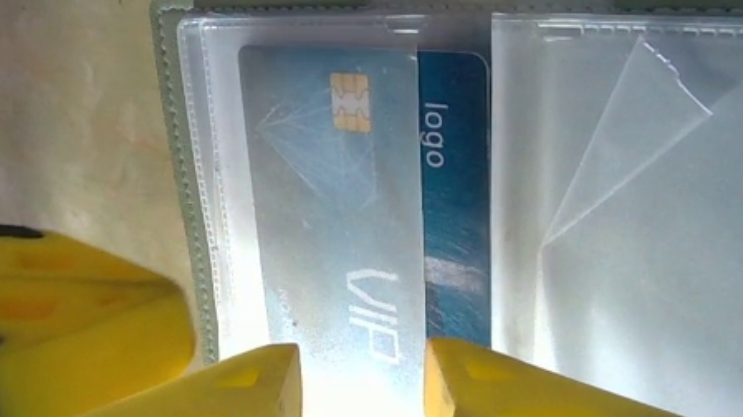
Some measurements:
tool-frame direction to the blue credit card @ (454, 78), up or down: up
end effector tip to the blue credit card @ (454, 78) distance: 0.047 metres
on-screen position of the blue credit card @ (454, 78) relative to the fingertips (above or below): above
